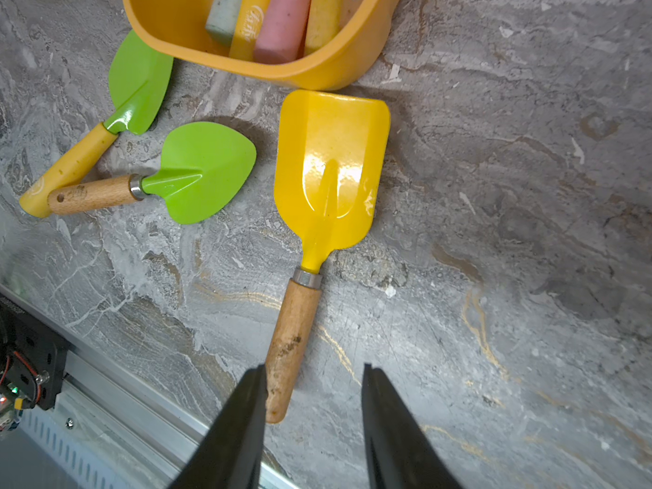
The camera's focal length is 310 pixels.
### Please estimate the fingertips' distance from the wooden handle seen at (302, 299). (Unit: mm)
Around 97mm to the wooden handle seen at (302, 299).

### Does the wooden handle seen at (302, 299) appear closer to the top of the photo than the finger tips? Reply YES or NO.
YES.

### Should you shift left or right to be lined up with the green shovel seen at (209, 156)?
It's left for the green shovel seen at (209, 156).

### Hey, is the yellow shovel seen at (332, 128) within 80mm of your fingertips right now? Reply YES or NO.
NO

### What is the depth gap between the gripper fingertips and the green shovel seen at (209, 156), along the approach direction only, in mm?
Approx. 165mm.

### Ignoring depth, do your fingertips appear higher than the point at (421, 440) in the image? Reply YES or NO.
YES.

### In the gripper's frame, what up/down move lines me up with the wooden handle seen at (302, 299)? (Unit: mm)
It's 45mm down.

